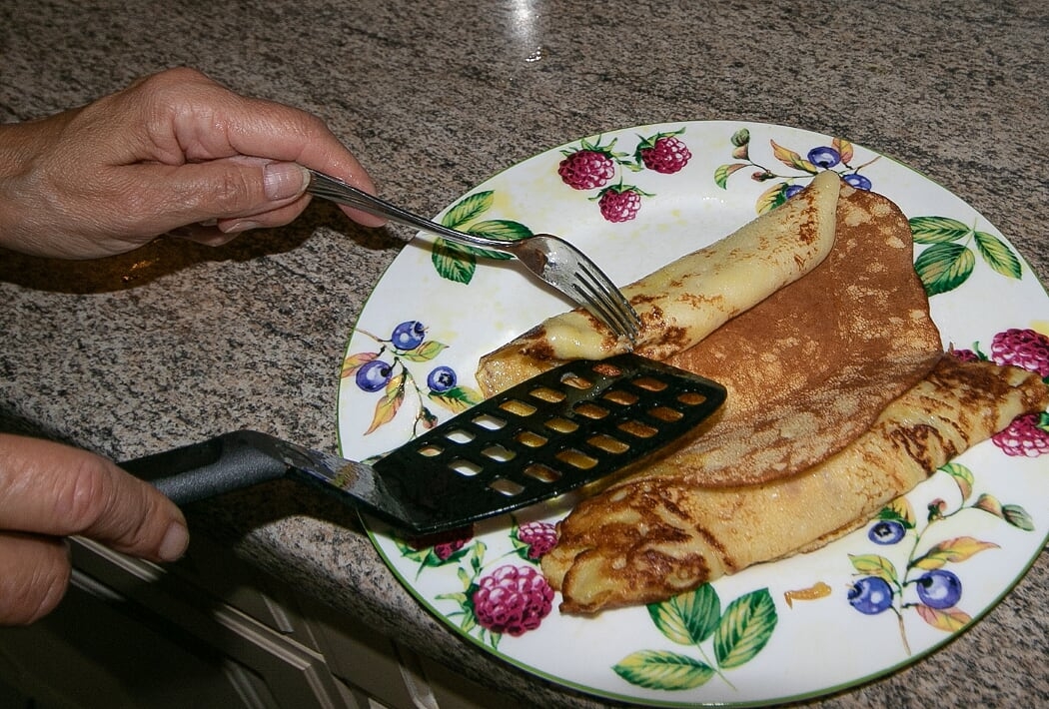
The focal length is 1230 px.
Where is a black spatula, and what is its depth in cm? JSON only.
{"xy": [470, 446], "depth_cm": 43.0}
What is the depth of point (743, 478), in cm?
43.1
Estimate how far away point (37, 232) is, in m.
0.497
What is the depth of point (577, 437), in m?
0.428
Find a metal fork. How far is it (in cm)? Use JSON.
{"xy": [526, 252], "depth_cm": 49.7}
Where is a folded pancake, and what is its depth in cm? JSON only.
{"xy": [790, 350], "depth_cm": 46.9}
